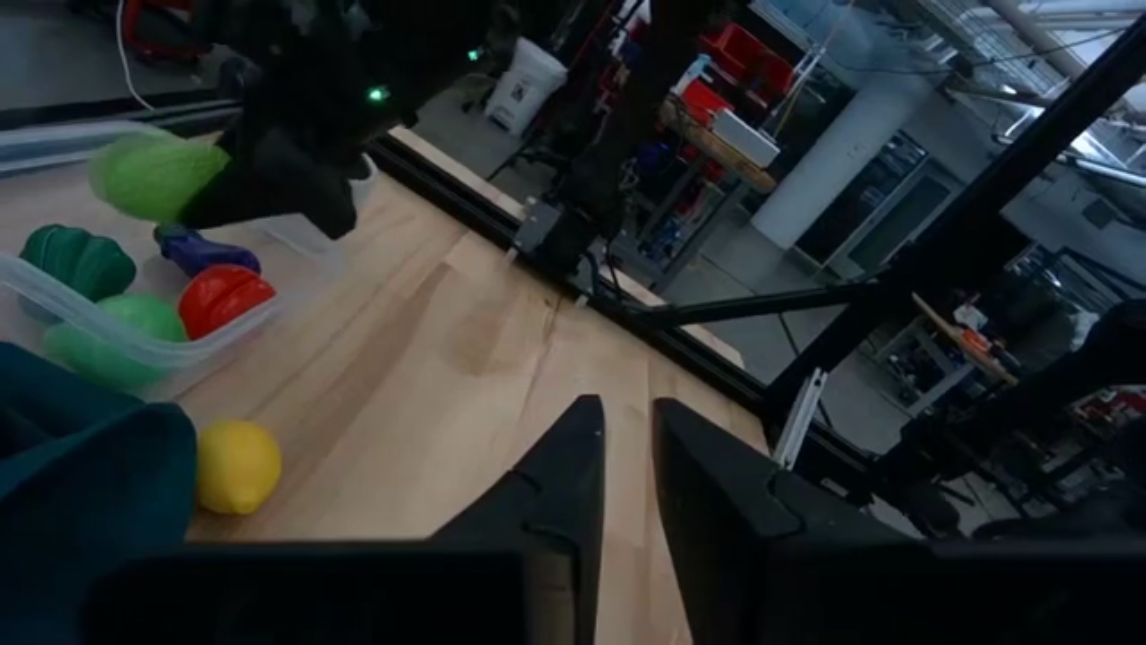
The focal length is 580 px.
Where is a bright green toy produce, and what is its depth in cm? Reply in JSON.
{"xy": [153, 169], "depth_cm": 31.8}
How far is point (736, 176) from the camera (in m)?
2.535
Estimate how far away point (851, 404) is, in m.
3.746
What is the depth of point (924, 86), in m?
4.960
